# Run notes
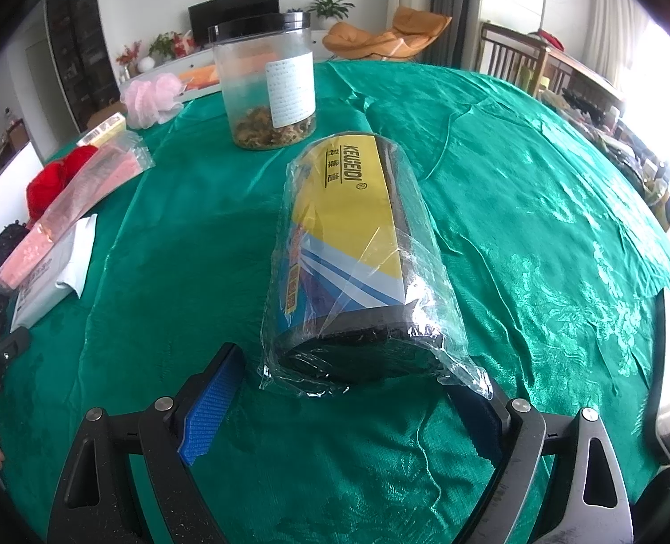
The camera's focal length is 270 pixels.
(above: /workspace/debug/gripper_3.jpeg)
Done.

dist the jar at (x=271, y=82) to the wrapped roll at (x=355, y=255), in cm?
17.7
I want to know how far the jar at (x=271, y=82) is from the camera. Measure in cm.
17.0
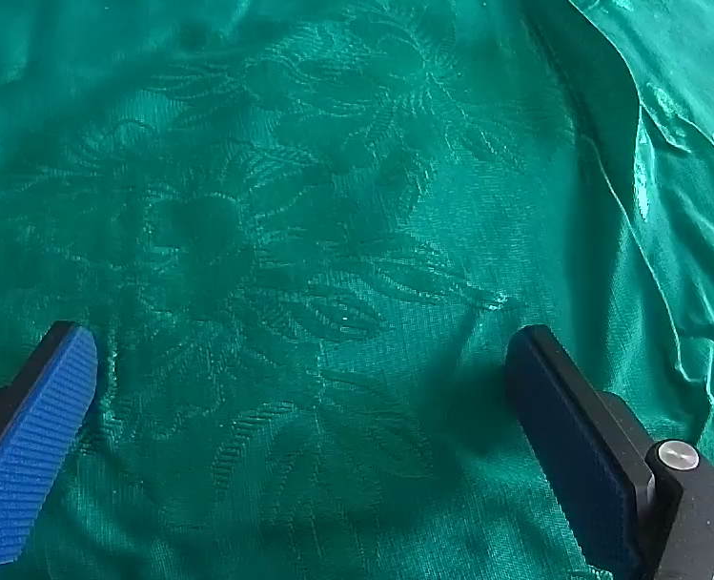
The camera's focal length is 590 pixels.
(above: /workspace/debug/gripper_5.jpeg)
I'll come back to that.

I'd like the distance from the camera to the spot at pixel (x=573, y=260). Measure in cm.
13.7
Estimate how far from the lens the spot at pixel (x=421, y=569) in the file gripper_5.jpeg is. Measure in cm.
10.4
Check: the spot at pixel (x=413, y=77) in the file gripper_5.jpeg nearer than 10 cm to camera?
nope
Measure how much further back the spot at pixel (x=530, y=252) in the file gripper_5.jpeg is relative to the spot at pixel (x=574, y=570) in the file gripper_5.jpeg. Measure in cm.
3.3
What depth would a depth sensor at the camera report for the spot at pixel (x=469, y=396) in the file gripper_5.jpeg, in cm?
12.1
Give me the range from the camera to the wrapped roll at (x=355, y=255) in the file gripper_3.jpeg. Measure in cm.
8.0
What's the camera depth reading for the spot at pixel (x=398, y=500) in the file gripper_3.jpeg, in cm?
7.9
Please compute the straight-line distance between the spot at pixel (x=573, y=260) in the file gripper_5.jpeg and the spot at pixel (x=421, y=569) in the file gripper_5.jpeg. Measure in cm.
7.9
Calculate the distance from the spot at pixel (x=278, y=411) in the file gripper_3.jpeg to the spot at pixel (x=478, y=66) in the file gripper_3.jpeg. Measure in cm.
256.9
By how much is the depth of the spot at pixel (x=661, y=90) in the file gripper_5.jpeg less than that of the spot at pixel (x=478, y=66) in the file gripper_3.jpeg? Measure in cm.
137.2
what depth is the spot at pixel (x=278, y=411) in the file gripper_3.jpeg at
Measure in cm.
10.3
